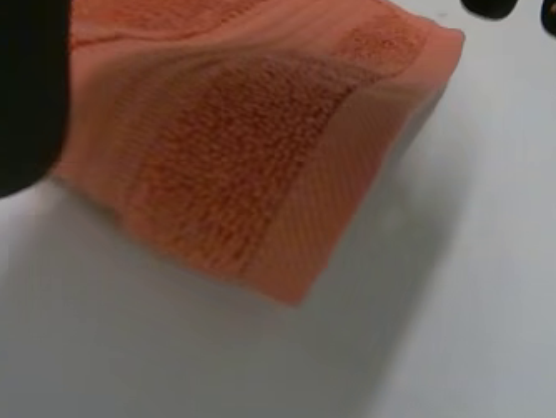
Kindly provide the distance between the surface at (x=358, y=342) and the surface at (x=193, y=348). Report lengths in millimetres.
around 43 millimetres
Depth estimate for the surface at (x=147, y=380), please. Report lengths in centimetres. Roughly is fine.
around 14 centimetres
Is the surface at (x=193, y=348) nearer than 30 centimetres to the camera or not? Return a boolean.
true
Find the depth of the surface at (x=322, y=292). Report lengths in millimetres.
around 178 millimetres
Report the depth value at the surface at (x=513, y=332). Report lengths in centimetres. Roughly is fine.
around 20 centimetres
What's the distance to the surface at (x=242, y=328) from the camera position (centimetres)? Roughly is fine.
around 16 centimetres
